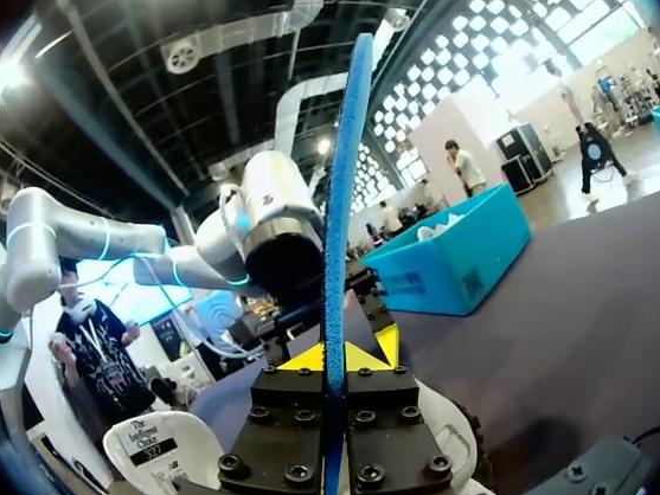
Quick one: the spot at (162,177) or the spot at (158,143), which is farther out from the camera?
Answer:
The spot at (162,177)
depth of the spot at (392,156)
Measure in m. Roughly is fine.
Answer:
~7.1 metres
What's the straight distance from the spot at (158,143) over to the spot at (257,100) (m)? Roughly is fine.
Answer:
~2.7 metres
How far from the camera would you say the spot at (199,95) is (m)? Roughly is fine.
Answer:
~4.2 metres
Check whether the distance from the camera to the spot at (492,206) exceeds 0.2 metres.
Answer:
Yes
